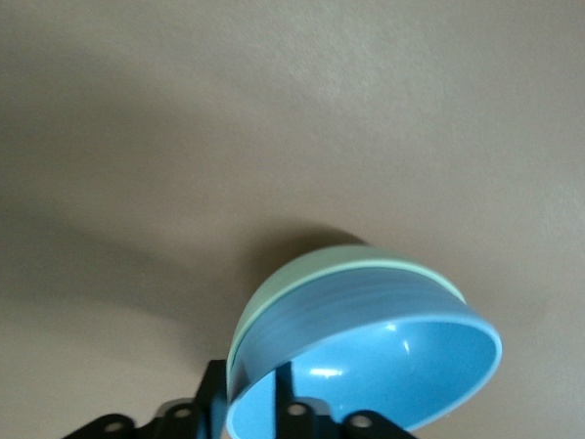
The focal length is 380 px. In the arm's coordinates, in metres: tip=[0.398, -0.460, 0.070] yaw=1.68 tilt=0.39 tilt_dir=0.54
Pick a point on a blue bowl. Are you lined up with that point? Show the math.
Blue bowl: pixel (353, 307)
Spot straight below the gripper: (235, 287)
Gap right in the picture ~ 0.043 m
Gap up in the picture ~ 0.035 m, ignoring height (the point only appears below the landing spot because of the viewpoint)
Picture right, in the arm's axes = (cos(yaw), sin(yaw)) = (cos(1.68), sin(1.68)) = (-0.109, 0.994)
Picture up, in the arm's axes = (-sin(yaw), cos(yaw)) = (-0.994, -0.109)
Move = gap right * picture right + gap up * picture up = 0.043 * (-0.109, 0.994) + 0.035 * (-0.994, -0.109) = (-0.039, 0.039) m
Goal = tip + move = (0.398, -0.460) + (-0.039, 0.039) = (0.359, -0.421) m
Distance to move = sqrt((-0.039)**2 + 0.039**2) = 0.055 m
Lined up (within 0.02 m)? 0.055 >= 0.02, so no
